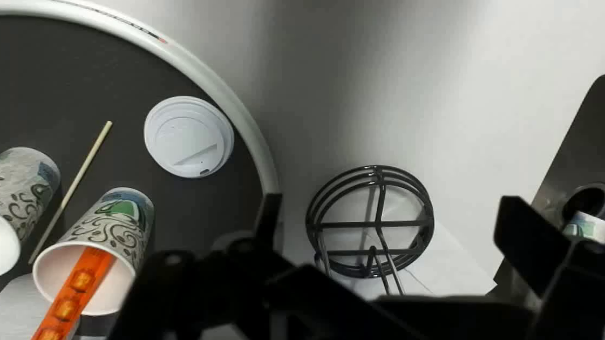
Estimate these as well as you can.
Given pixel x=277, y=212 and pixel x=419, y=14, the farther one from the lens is pixel x=419, y=14.
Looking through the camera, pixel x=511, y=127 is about 51.4 cm away.
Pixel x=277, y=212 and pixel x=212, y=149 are 34.1 cm apart.
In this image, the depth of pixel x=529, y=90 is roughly 50.0 cm.
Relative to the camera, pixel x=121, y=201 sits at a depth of 46.1 cm.
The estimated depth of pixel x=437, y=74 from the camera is 47.2 cm.
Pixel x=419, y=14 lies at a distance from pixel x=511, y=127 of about 20.1 cm.
